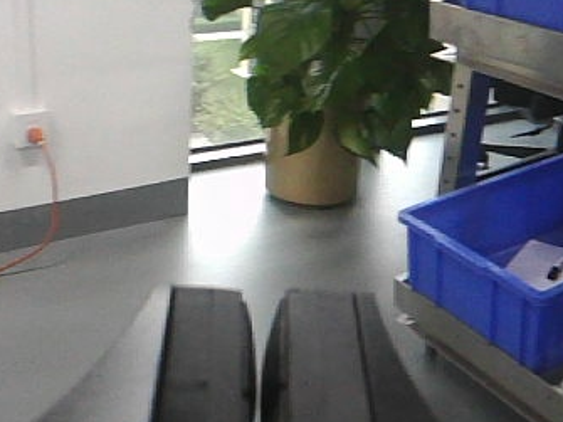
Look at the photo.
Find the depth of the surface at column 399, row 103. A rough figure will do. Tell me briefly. The surface at column 399, row 103 appears at a camera distance of 224 centimetres.
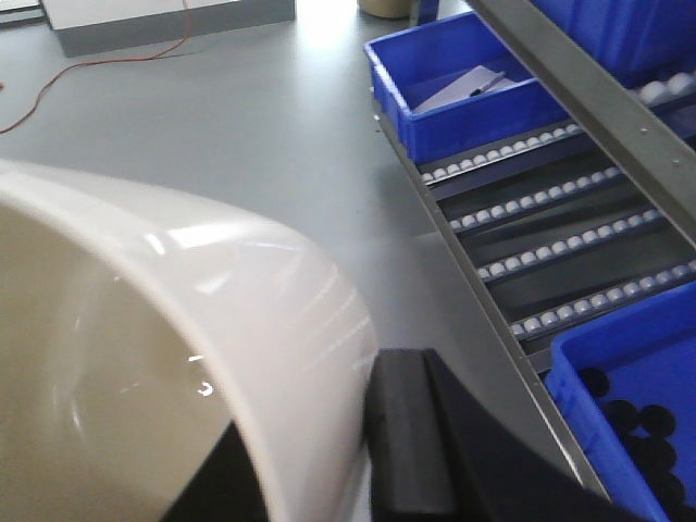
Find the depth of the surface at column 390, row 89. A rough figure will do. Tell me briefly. The surface at column 390, row 89 appears at a camera distance of 135 centimetres.
